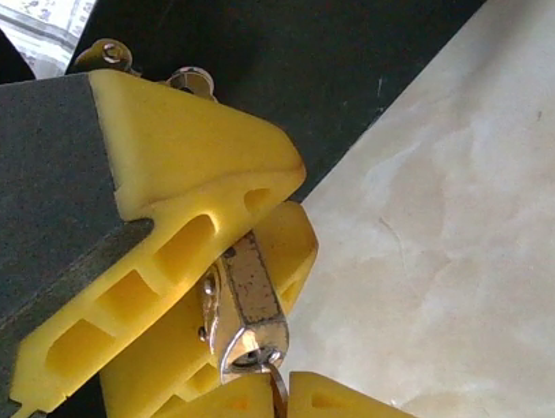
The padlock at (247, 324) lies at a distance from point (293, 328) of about 83 mm.
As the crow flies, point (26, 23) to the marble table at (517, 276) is 820 mm.
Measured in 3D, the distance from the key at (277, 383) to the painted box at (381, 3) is 89 mm.
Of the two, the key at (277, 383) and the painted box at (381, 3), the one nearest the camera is the key.
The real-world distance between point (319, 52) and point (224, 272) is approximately 65 mm.
